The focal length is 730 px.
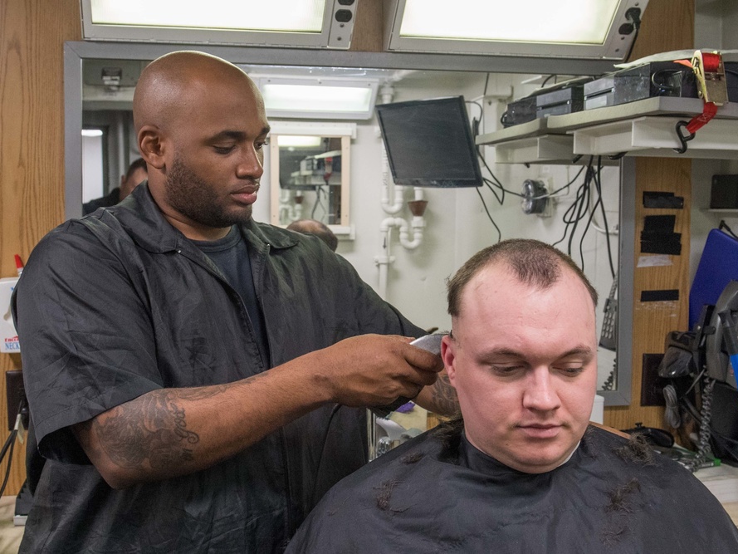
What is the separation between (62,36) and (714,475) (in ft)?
8.57

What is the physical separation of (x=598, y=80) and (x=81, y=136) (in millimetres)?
1685

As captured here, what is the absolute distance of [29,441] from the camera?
1456mm

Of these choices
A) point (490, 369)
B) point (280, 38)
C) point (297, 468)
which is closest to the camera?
point (490, 369)

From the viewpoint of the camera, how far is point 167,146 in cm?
161

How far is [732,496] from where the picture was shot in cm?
239

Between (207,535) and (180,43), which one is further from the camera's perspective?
(180,43)

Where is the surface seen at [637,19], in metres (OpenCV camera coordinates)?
(0.96, -0.92, 2.62)

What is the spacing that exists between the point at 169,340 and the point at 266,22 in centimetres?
141

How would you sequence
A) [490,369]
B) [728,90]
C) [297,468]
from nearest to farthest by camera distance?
[490,369]
[297,468]
[728,90]

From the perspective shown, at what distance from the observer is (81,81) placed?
2.42 m

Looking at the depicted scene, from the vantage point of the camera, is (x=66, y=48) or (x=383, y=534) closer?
(x=383, y=534)

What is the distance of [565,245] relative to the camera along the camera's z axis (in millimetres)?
2971

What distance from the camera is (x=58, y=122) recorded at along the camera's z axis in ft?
7.98

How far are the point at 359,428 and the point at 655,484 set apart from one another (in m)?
0.66

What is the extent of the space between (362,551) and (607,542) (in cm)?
45

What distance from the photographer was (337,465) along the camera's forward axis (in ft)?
5.47

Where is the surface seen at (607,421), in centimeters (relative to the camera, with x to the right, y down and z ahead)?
(93, 56, 285)

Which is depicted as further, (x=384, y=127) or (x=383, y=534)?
(x=384, y=127)

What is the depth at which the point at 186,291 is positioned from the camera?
1.54m

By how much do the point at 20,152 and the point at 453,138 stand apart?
5.18 feet

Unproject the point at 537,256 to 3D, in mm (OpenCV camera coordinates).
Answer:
(310, -38, 1341)

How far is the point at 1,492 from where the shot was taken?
6.91 ft
